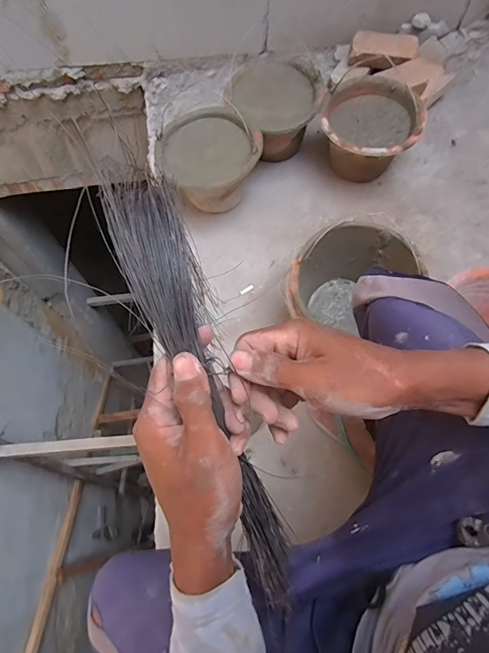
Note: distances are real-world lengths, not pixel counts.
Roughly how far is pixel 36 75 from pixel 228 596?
1.48 m

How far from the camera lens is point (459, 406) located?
30.2 centimetres

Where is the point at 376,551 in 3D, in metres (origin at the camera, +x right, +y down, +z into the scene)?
(0.142, 0.242, 0.427)

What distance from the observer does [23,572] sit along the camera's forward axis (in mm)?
1837

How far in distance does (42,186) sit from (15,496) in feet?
4.69

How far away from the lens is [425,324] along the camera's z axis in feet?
1.34

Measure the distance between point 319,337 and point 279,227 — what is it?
2.590ft

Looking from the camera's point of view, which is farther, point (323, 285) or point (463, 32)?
point (463, 32)

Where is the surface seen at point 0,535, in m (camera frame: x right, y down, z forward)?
(-1.062, 0.908, 1.722)

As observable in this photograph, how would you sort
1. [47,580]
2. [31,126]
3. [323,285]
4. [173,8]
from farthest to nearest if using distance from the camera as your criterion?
[47,580], [31,126], [173,8], [323,285]

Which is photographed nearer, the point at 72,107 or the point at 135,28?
the point at 135,28

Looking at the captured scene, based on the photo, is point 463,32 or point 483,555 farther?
point 463,32

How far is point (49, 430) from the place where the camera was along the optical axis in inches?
91.12

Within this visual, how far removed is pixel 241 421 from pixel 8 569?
6.667 ft

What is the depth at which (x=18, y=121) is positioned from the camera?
134.9 cm

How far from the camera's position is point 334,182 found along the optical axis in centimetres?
106.2

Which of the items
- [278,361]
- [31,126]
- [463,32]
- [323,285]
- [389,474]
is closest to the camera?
[278,361]

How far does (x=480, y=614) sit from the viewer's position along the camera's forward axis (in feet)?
0.91

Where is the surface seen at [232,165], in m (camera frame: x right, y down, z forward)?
(-0.029, -0.374, 0.921)

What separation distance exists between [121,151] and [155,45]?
0.43 metres

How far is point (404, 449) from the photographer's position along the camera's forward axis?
43.5 centimetres

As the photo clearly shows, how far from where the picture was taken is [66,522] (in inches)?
89.97

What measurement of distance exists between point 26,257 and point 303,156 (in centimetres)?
156.4
